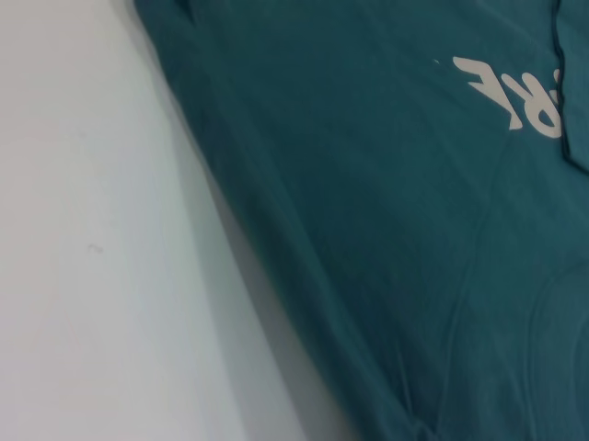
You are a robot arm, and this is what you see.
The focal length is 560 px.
From the camera, how far is the surface at (343, 217)? Answer in cm. No need to be exact. Say it as you would aloud. twenty-four centimetres
In this image, which is closer: the surface at (34, 187) or the surface at (371, 144)? the surface at (34, 187)
How far do you reckon the surface at (538, 95) is from the surface at (30, 294)? Answer in cm. No need to be exact. Say it as you would aloud. thirty-two centimetres
Please report the distance between the lens and the surface at (18, 204). Answer in cm. No need to be exact. Say it as you would aloud. nineteen centimetres
